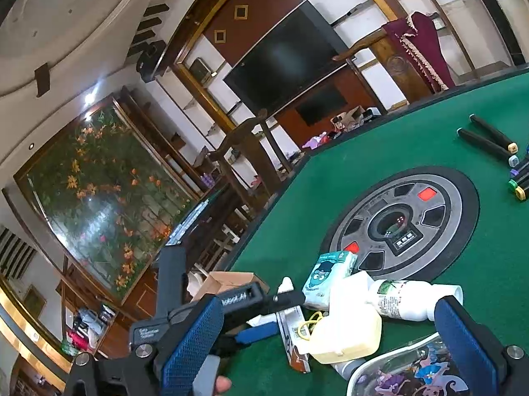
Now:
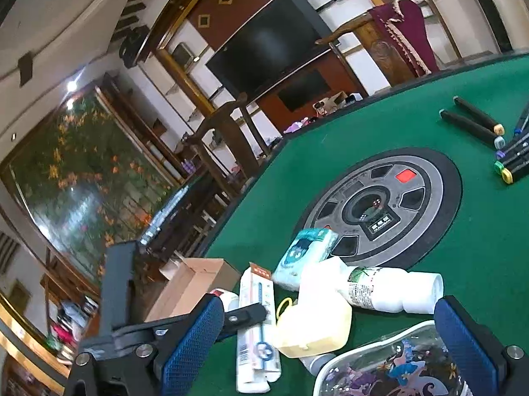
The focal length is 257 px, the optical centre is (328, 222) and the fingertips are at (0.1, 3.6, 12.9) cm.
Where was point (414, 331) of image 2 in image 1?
[437, 337]
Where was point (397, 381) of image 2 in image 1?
[423, 380]
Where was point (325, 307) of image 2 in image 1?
[355, 317]
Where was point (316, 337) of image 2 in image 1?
[350, 344]
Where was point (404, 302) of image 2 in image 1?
[428, 312]
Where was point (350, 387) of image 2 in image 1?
[381, 388]
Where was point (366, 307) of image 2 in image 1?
[394, 316]
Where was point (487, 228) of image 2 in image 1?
[502, 243]
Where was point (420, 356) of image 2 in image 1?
[443, 358]
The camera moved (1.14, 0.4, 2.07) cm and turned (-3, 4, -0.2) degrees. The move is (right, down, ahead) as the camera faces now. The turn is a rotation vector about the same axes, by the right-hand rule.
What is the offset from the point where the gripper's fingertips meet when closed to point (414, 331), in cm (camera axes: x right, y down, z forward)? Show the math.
In image 1: (437, 337)
Lens distortion: too large to triangulate
Depth ≈ 14.4 cm
Right of the camera ≈ 5.4 cm
Down from the camera ≈ 6.9 cm
Offset = (right, down, depth) - fingertips = (5.4, 6.9, 14.4) - (0.1, 3.6, 12.9) = (5.3, 3.3, 1.5) cm
Is that point where the fingertips would close? no
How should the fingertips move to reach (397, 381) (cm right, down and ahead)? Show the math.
In image 1: (423, 380)
Lens distortion: too large to triangulate
Depth ≈ 12.2 cm
Right of the camera ≈ 3.9 cm
Down from the camera ≈ 9.1 cm
Offset = (right, down, depth) - fingertips = (3.9, 9.1, 12.2) - (0.1, 3.6, 12.9) = (3.8, 5.5, -0.7) cm
Is that point where the fingertips would close? no
